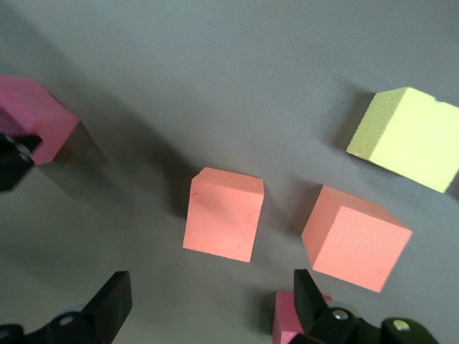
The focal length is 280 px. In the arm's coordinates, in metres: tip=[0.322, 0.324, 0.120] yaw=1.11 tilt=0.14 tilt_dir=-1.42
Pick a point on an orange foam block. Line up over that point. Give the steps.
Orange foam block: at (225, 198)
Going straight down, the gripper lands at: (225, 231)
Gap right in the picture ≈ 0.001 m
Gap up in the picture ≈ 0.027 m
Picture right, in the arm's axes = (cos(yaw), sin(yaw)) = (cos(1.11), sin(1.11)) = (0.445, 0.896)
Picture up, in the arm's axes = (-sin(yaw), cos(yaw)) = (-0.896, 0.445)
Move = gap right × picture right + gap up × picture up = 0.001 × (0.445, 0.896) + 0.027 × (-0.896, 0.445) = (-0.024, 0.013) m
Target = tip + move = (0.322, 0.324) + (-0.024, 0.013) = (0.298, 0.337) m
Length of the move = √((-0.024)² + 0.013²) = 0.027 m
Lined up before the move (within 0.02 m)? 0.027 ≥ 0.02, so no
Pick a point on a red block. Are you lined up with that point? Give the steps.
Red block: at (31, 111)
Going straight down, the gripper lands at: (225, 231)
Gap right in the picture ≈ -0.157 m
Gap up in the picture ≈ 0.098 m
Picture right, in the arm's axes = (cos(yaw), sin(yaw)) = (cos(1.11), sin(1.11)) = (0.445, 0.896)
Picture up, in the arm's axes = (-sin(yaw), cos(yaw)) = (-0.896, 0.445)
Move = gap right × picture right + gap up × picture up = -0.157 × (0.445, 0.896) + 0.098 × (-0.896, 0.445) = (-0.158, -0.097) m
Target = tip + move = (0.322, 0.324) + (-0.158, -0.097) = (0.164, 0.227) m
Length of the move = √((-0.158)² + (-0.097)²) = 0.185 m
Lined up (within 0.02 m)? 0.185 ≥ 0.02, so no
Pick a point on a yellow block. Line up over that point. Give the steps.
Yellow block: at (407, 134)
Going straight down, the gripper lands at: (225, 231)
Gap right in the picture ≈ 0.134 m
Gap up in the picture ≈ 0.078 m
Picture right, in the arm's axes = (cos(yaw), sin(yaw)) = (cos(1.11), sin(1.11)) = (0.445, 0.896)
Picture up, in the arm's axes = (-sin(yaw), cos(yaw)) = (-0.896, 0.445)
Move = gap right × picture right + gap up × picture up = 0.134 × (0.445, 0.896) + 0.078 × (-0.896, 0.445) = (-0.010, 0.155) m
Target = tip + move = (0.322, 0.324) + (-0.010, 0.155) = (0.312, 0.479) m
Length of the move = √((-0.010)² + 0.155²) = 0.155 m
Lined up before the move (within 0.02 m)? 0.155 ≥ 0.02, so no
